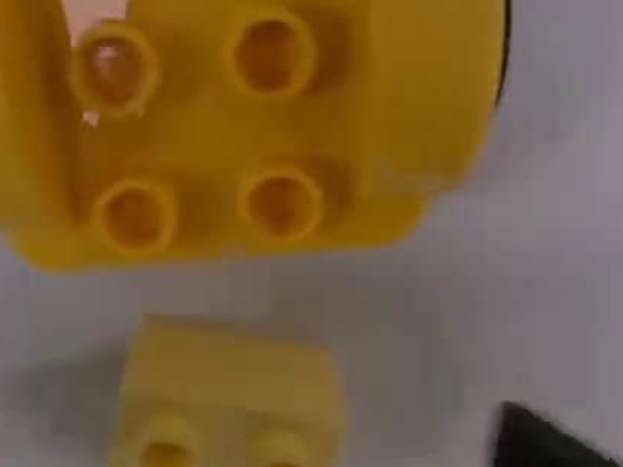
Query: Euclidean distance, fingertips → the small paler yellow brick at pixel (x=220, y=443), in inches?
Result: 0.5
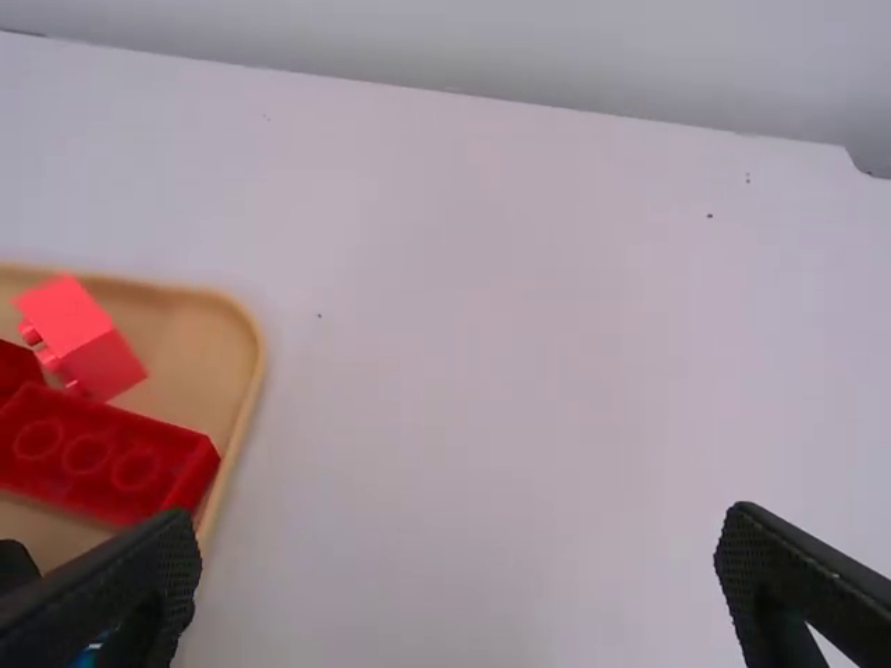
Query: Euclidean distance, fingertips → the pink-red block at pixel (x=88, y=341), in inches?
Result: 6.1
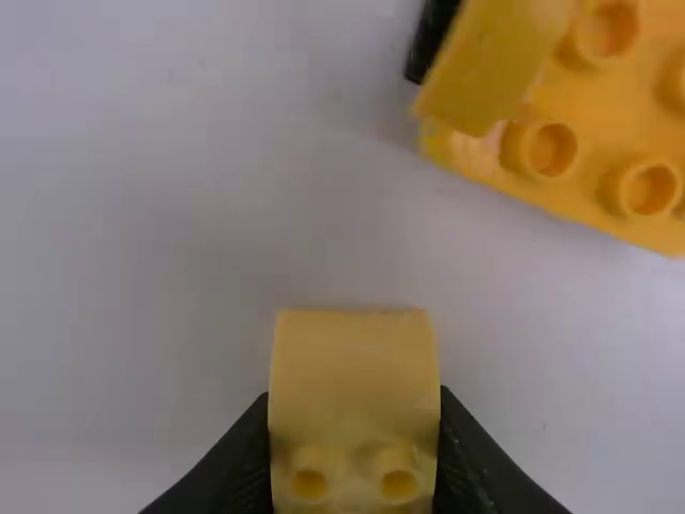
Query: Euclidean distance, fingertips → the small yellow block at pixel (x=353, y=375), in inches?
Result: 0.9
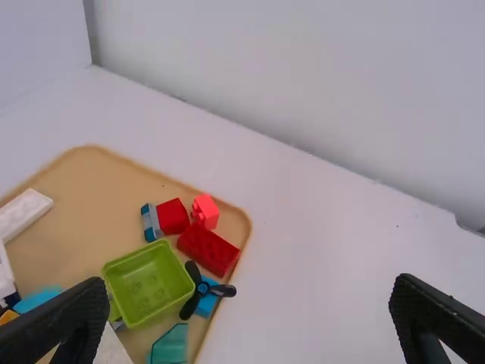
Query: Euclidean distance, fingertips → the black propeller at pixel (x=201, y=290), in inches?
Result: 8.5
